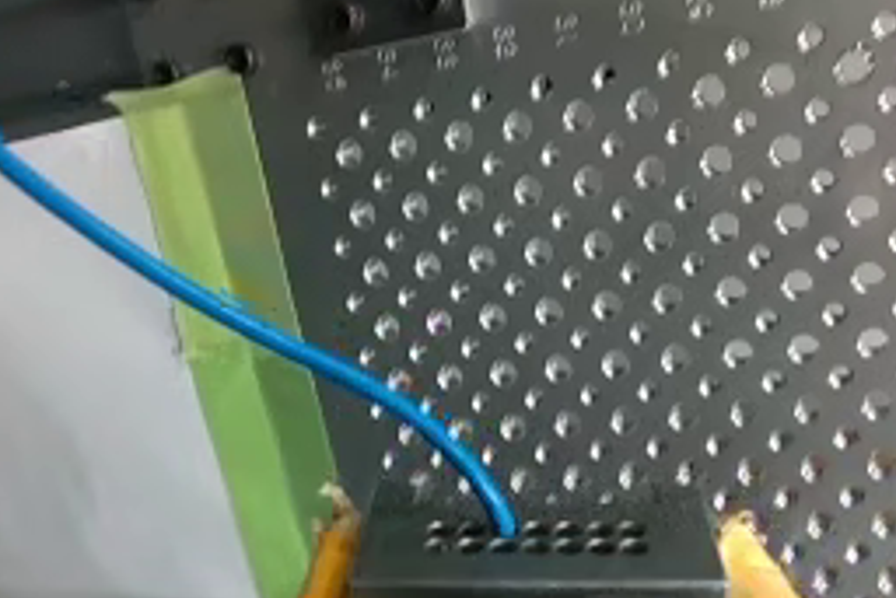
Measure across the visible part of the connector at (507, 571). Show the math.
True size ≈ 4.0 cm
Edge pixels: (355, 571), (722, 571)
Size in pixels = 722 − 355 = 367 px
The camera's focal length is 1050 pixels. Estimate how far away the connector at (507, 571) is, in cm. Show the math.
Depth = focal length × true size ÷ size in pixels = 1050 × 4.0 ÷ 367 = 11.4 cm
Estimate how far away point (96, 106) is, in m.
0.38
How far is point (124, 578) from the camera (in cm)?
45.4
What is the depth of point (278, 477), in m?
0.41
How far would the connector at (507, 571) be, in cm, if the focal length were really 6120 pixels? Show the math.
Depth = focal length × true size ÷ size in pixels = 6120 × 4.0 ÷ 367 = 66.7 cm
